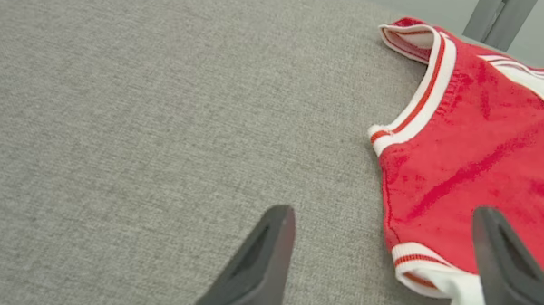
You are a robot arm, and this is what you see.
3D distance between the spot at pixel <256, 246> and the spot at pixel <286, 67> (inches) = 6.7
the spot at pixel <256, 246> distance to camera (inches) = 3.7
camera-to-spot at pixel <230, 25> distance (inches) = 10.7
camera-to-spot at pixel <286, 67> distance (inches) = 9.8
the spot at pixel <500, 100> depth (from camera) (inches) = 9.1
point-to-point distance the spot at pixel <151, 250>–the spot at pixel <230, 25> (inches) = 6.2
